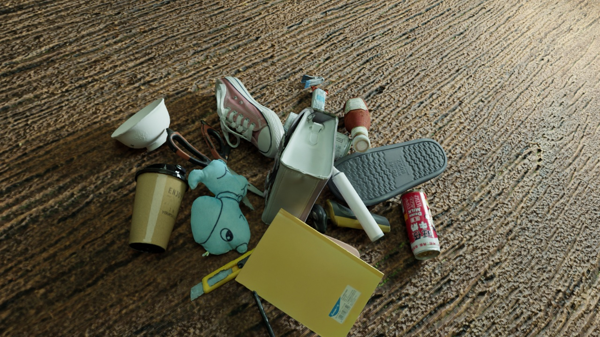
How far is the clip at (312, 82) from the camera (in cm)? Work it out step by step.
Opposite edges: (301, 82), (322, 76)
Real size across the line of sight ~ 5.3 cm
Size in the image = sqrt((322 - 301)**2 + (82 - 76)**2) = 22 px
Focal length ~ 430 px
Distance = focal length * real size / size in the image = 430 * 5.3 / 22 = 103.6 cm
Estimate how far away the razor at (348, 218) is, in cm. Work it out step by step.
Opposite edges: (308, 221), (388, 221)
Real size across the line of sight ~ 15.6 cm
Size in the image = 388 - 308 = 80 px
Distance = focal length * real size / size in the image = 430 * 15.6 / 80 = 83.8 cm
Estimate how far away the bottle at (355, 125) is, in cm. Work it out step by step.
Opposite edges: (355, 97), (360, 152)
Real size across the line of sight ~ 11.7 cm
Size in the image = sqrt((360 - 355)**2 + (152 - 97)**2) = 55 px
Distance = focal length * real size / size in the image = 430 * 11.7 / 55 = 91.5 cm
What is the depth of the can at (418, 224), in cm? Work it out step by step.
Opposite edges: (411, 190), (428, 259)
Real size across the line of sight ~ 14.2 cm
Size in the image = sqrt((428 - 411)**2 + (259 - 190)**2) = 71 px
Distance = focal length * real size / size in the image = 430 * 14.2 / 71 = 86.0 cm
